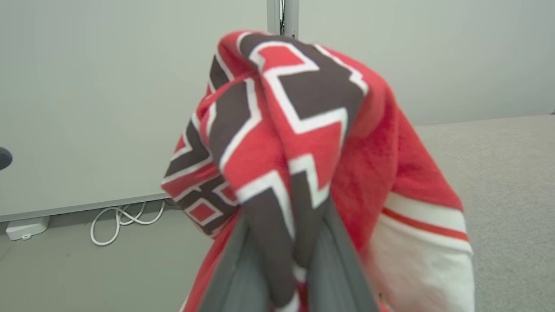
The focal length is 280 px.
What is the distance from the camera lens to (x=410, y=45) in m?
0.731

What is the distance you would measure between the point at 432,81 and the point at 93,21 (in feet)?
2.922

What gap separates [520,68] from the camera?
825 mm

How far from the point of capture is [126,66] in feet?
2.099

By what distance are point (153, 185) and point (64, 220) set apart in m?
0.310

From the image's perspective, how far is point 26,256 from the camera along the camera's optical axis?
73.7cm

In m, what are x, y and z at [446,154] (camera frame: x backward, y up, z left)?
(-0.405, 0.002, -0.256)

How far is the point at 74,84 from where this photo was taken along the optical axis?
636mm

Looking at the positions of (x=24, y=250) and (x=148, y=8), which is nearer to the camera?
(x=148, y=8)

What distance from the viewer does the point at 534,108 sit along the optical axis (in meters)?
0.921

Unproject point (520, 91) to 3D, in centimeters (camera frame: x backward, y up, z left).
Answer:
(-87.4, 21.9, -83.5)

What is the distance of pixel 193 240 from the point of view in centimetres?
77.2

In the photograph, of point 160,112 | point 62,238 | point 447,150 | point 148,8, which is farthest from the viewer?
point 62,238

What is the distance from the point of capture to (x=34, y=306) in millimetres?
620

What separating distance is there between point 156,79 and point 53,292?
542 millimetres

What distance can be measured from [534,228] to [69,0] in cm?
85.0

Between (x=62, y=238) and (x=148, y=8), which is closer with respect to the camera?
(x=148, y=8)

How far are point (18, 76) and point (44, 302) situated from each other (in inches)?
19.78

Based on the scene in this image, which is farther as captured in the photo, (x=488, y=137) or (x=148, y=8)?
(x=148, y=8)

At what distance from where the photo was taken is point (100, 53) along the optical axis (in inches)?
24.26

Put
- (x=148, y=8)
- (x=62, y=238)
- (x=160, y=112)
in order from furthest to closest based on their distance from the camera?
(x=62, y=238) → (x=160, y=112) → (x=148, y=8)

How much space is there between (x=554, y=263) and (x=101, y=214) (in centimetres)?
101.3

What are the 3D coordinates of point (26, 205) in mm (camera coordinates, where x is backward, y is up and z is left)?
(-759, -133, 676)
